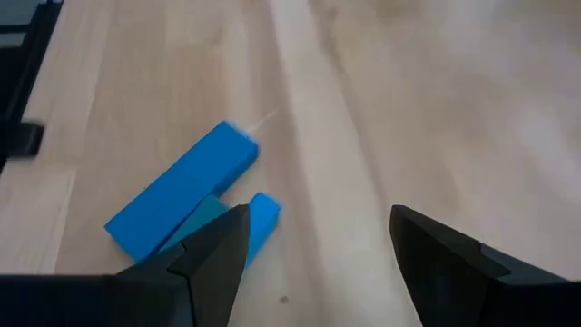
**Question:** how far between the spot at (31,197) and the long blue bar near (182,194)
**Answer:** ~9.3 centimetres

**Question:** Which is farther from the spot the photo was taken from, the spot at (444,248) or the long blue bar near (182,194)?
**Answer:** The long blue bar near (182,194)

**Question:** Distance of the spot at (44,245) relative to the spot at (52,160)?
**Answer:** ~5.5 centimetres

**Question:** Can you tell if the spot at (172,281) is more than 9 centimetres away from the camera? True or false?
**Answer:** False

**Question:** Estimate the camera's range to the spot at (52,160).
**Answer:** ~18.3 centimetres

